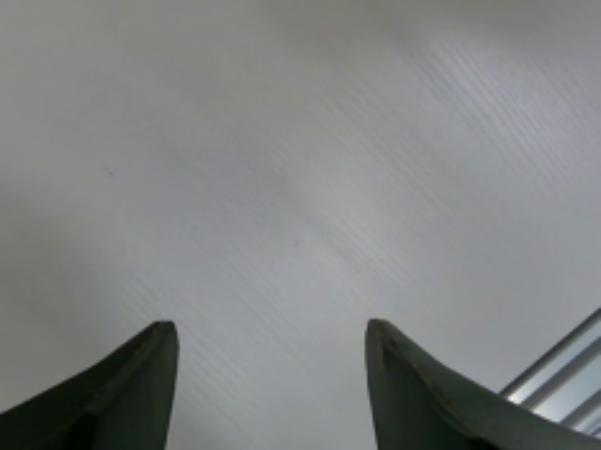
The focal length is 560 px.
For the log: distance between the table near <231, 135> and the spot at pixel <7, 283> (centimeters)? 16.3 cm
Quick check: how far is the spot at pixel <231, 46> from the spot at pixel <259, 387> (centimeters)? 20.8 cm
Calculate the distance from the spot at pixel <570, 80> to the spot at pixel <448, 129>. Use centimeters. 7.5 cm
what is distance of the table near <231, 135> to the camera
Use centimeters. 32.4 cm
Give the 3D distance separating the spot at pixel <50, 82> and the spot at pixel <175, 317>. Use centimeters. 15.4 cm
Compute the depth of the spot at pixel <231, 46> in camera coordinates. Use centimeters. 31.5 cm
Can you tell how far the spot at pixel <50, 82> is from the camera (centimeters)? 30.9 cm
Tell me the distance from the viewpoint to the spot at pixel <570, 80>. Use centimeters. 33.6 cm
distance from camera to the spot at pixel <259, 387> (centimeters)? 35.3 cm
